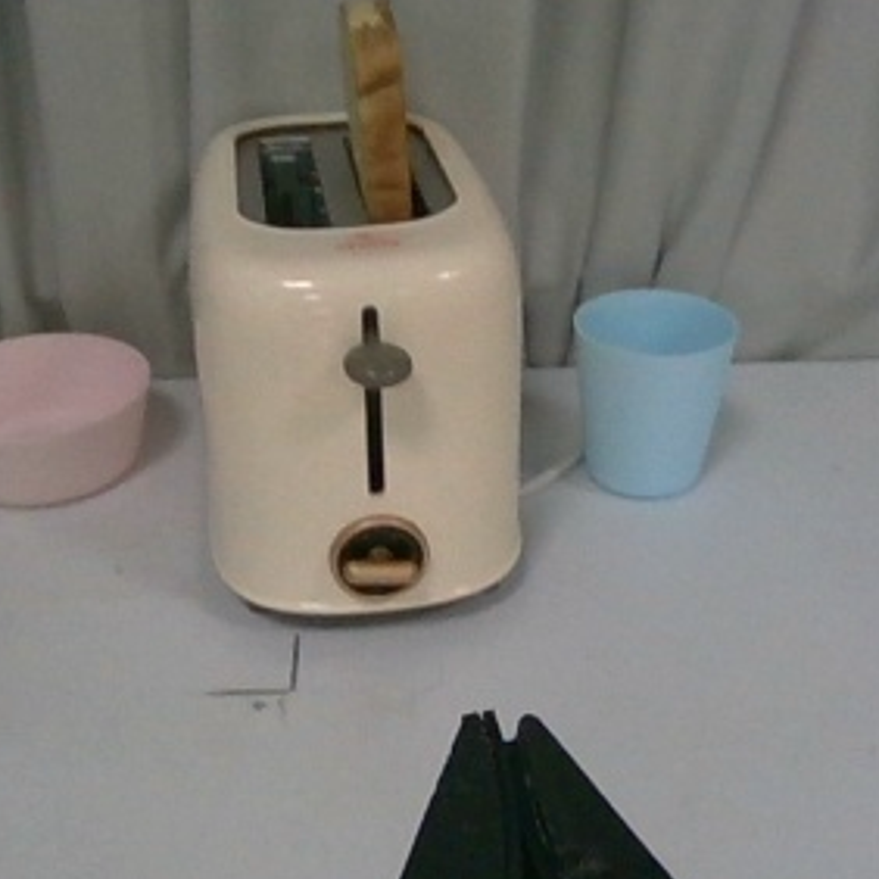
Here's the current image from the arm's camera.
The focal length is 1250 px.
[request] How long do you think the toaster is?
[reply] I'd say 18.4 centimeters.
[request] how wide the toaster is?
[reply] That'd be about 12.4 centimeters.
